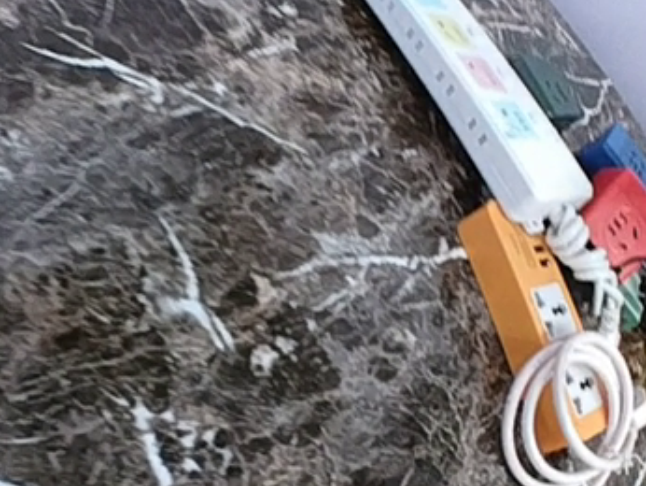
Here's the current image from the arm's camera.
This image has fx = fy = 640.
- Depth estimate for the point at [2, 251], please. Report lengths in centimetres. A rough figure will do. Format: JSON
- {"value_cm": 25}
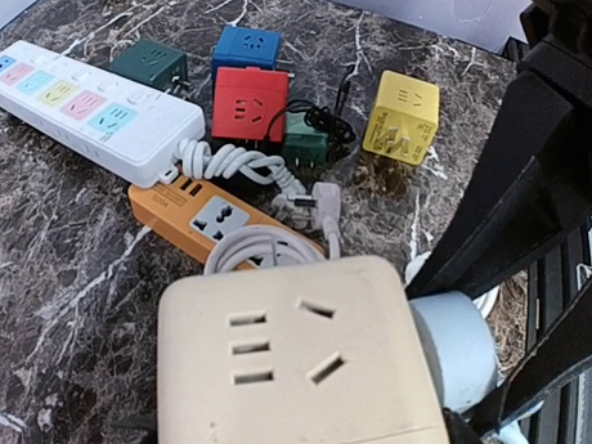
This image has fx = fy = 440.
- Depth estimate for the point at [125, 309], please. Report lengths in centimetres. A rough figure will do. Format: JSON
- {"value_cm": 31}
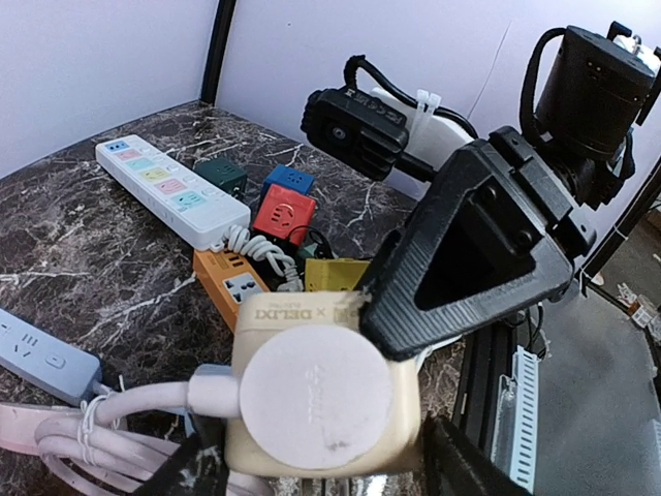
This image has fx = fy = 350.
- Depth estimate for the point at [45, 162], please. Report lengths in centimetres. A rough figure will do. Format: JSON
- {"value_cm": 45}
